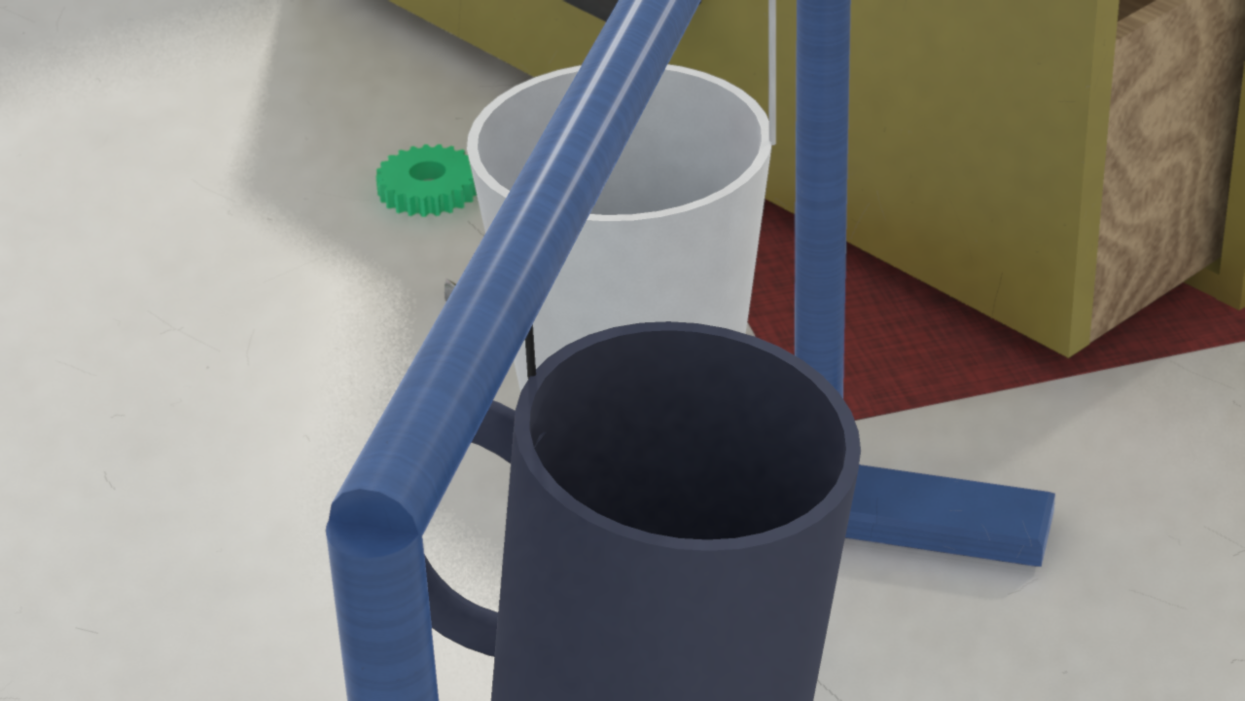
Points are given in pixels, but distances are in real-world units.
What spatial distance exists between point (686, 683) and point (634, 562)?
0.033 meters

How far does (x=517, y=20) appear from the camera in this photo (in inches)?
44.68

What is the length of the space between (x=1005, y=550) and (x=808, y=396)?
357mm

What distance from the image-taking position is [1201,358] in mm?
985

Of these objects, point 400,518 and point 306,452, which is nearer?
point 400,518

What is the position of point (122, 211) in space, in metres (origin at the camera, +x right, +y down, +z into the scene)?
(-0.206, -0.057, 1.092)

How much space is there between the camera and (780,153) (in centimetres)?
103.9

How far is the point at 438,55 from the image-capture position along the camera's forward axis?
118.9cm

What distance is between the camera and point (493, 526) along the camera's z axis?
0.919 metres

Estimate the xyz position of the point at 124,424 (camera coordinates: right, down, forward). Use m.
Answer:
(-0.183, 0.027, 0.974)

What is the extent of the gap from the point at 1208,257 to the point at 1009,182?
10.9 centimetres

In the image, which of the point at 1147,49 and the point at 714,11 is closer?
the point at 1147,49

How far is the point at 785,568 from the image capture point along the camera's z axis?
0.514 meters

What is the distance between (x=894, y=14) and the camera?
0.956 m

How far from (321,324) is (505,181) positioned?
253 mm

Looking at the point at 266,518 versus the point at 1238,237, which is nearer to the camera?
the point at 266,518

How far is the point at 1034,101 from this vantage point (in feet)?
3.025

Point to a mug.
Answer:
[672,471]
